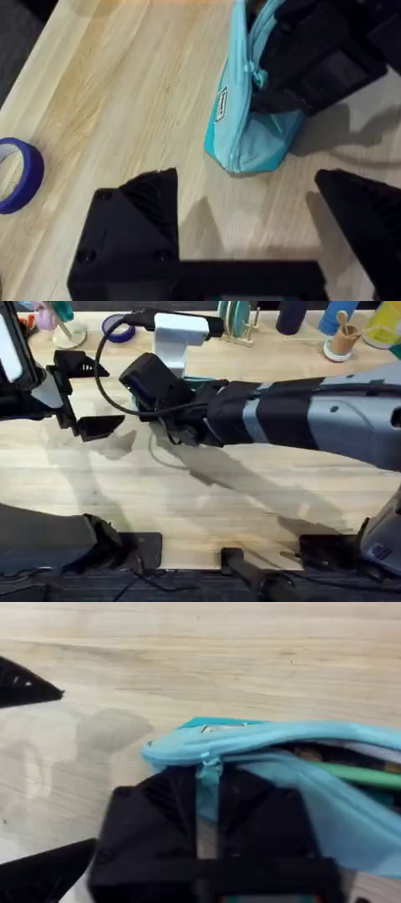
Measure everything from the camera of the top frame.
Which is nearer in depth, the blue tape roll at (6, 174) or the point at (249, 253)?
the point at (249, 253)
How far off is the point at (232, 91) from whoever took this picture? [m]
approx. 0.250 m
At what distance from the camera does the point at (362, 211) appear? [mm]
approx. 170 mm
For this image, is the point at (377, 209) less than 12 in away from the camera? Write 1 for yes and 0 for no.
1
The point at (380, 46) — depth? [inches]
approx. 6.2 in
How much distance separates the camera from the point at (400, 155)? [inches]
approx. 10.9 in
